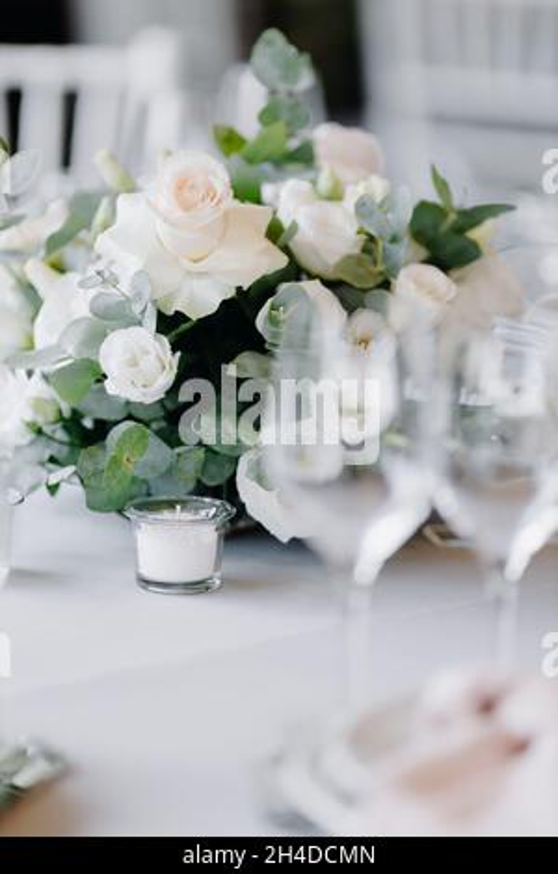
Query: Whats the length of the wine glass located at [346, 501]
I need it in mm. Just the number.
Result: 217
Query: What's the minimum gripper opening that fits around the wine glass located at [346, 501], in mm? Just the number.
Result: 68
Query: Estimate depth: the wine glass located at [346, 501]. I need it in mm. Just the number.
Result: 1010
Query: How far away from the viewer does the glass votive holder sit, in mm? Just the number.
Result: 1153
